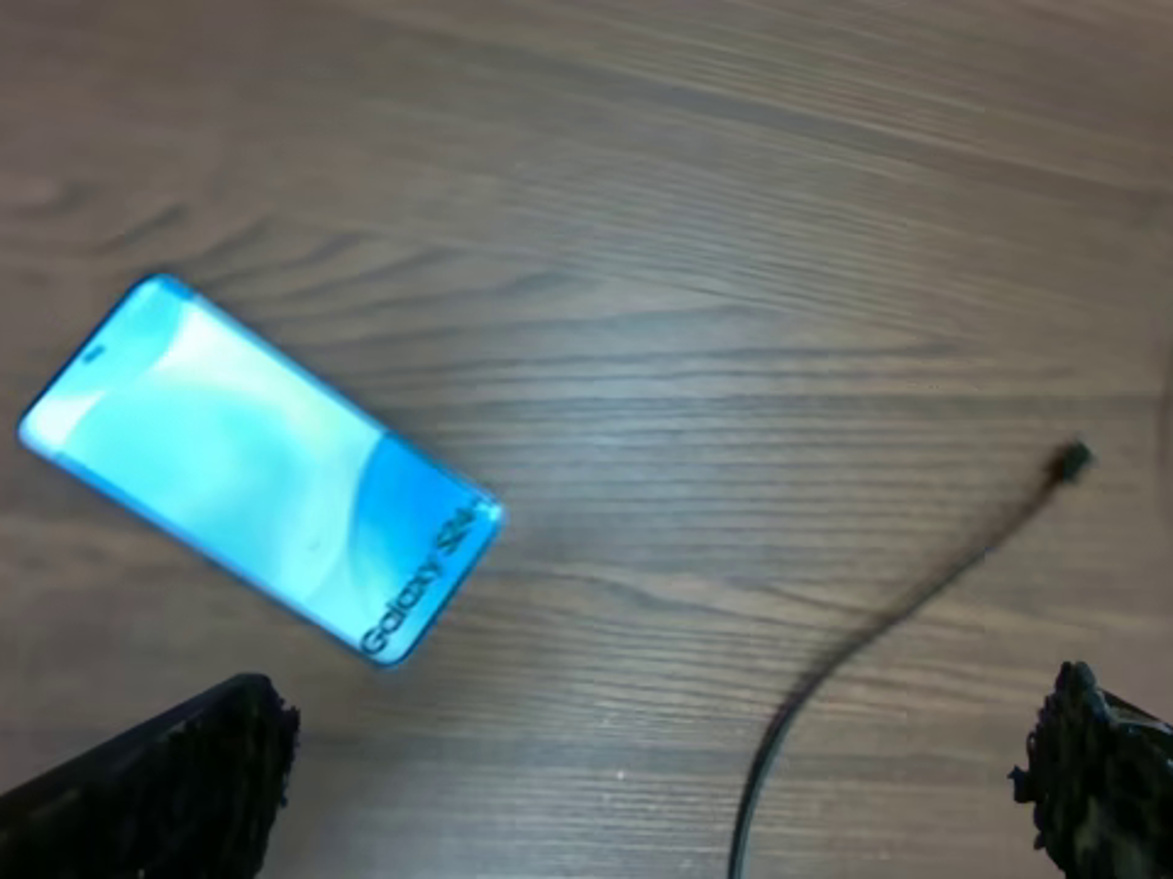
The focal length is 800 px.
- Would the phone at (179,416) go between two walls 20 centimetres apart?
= yes
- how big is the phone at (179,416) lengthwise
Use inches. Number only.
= 6.1
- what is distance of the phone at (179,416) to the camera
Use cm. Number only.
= 28.4
